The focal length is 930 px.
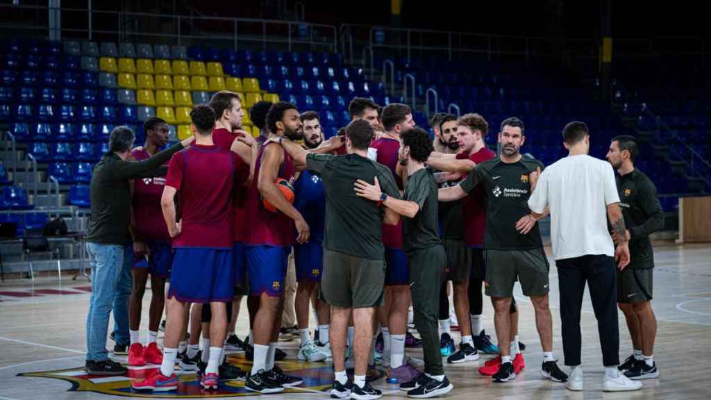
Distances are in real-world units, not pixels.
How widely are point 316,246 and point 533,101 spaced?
739 inches

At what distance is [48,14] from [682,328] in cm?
1717

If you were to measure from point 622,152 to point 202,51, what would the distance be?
16.3 metres

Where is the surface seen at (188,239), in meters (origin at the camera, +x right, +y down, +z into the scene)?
(-1.31, 0.31, 7.34)

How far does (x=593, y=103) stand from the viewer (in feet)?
89.2

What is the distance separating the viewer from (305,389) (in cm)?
743

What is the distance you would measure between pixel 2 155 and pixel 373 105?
10.9m

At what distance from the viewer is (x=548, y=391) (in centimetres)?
730

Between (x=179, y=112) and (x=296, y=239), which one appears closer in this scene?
(x=296, y=239)

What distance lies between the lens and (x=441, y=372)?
23.7ft

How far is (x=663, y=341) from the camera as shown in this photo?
9492 millimetres

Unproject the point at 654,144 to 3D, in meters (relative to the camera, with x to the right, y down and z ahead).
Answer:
(8.52, -1.57, 26.56)

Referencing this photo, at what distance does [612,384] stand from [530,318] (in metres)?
3.92

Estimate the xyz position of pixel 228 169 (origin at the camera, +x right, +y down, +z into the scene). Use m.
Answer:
(-1.01, -0.24, 7.41)

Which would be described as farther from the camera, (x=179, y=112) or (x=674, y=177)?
(x=674, y=177)

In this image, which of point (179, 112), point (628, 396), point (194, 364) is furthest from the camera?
point (179, 112)

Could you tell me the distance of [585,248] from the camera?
729cm

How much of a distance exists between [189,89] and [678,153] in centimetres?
1384

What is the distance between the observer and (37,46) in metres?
20.6

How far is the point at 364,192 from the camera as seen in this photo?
703 cm

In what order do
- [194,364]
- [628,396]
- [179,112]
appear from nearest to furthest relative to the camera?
[628,396]
[194,364]
[179,112]

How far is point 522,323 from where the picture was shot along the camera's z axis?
10.8 m

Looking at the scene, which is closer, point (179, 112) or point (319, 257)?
point (319, 257)
